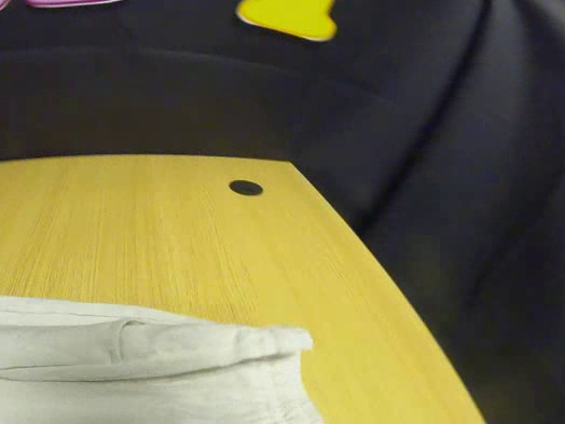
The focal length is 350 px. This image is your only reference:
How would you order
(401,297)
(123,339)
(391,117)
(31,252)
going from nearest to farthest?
(123,339), (31,252), (401,297), (391,117)

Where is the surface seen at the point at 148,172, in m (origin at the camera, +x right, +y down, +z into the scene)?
(-0.223, -0.085, 0.558)

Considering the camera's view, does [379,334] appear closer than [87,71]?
Yes

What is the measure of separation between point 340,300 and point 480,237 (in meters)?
0.404

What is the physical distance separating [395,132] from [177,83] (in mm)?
474

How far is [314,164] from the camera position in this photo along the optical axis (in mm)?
757

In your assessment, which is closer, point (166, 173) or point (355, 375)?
point (355, 375)

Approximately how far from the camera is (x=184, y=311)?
30.1 centimetres

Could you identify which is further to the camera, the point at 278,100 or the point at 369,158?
the point at 369,158

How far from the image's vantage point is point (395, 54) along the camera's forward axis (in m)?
0.593

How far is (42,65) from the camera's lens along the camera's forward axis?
0.394m

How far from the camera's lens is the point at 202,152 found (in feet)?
2.126

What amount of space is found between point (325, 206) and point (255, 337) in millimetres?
373

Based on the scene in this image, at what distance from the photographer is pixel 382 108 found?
69.0 centimetres

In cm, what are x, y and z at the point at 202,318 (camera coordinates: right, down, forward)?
(-7.2, 11.0, 29.4)

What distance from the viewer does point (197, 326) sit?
262 mm

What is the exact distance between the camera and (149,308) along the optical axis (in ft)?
0.930

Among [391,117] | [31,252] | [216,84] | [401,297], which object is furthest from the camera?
[391,117]

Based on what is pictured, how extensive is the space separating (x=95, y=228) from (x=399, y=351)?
0.393 metres

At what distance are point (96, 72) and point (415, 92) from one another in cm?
60.7

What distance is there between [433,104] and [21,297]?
2.754ft

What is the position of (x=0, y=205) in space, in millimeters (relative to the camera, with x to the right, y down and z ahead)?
(-394, -37, 376)

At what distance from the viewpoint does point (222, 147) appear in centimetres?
65.4
